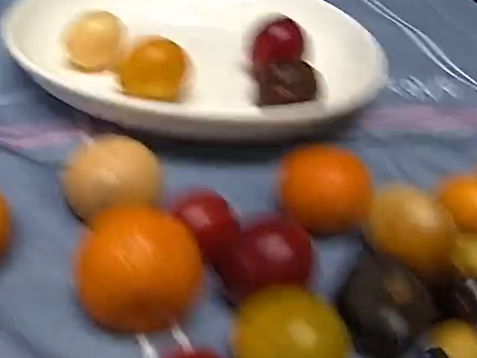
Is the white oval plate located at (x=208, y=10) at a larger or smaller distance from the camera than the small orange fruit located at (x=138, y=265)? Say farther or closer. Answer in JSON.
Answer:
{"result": "farther"}
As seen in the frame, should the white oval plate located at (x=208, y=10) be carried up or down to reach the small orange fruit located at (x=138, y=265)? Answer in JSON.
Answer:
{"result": "down"}
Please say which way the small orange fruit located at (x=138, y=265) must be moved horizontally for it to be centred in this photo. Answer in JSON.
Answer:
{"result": "right"}
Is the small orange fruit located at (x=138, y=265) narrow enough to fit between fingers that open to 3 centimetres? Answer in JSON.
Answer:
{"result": false}
